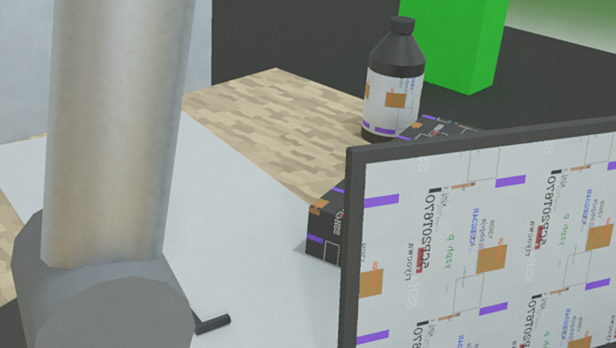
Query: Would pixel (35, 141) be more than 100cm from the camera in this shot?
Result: No.
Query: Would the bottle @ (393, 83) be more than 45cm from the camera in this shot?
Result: Yes.
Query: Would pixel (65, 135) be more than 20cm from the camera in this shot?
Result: Yes.
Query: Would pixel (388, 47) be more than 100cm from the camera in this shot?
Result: No.
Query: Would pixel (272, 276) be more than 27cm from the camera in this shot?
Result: Yes.
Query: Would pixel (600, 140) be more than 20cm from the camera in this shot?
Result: Yes.
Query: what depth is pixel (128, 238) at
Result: 27.0cm.
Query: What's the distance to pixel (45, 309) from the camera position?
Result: 26.3cm.
